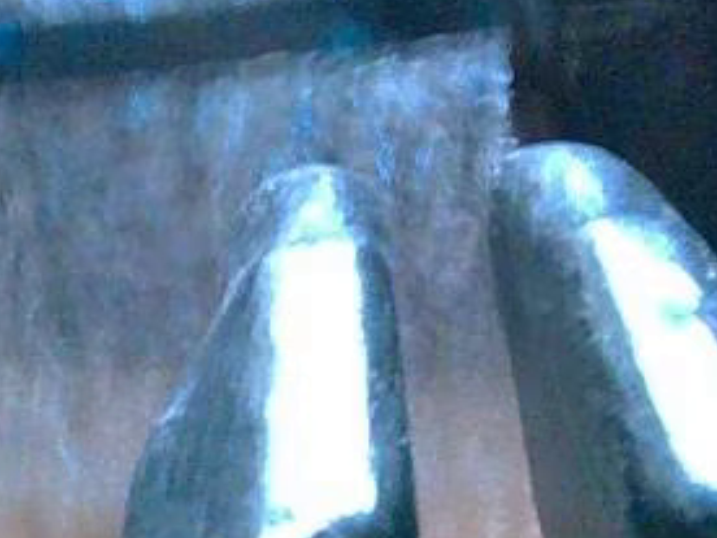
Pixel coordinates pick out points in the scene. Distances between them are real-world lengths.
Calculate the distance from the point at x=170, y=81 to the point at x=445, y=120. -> Approximately 4.2 centimetres.
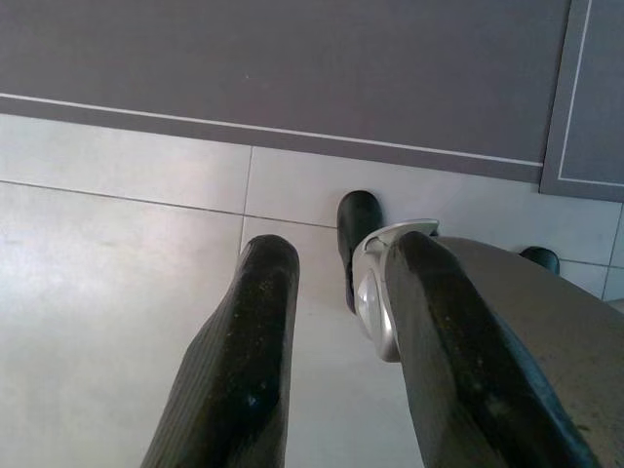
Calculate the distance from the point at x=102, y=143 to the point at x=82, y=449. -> Approximately 52.1 centimetres.
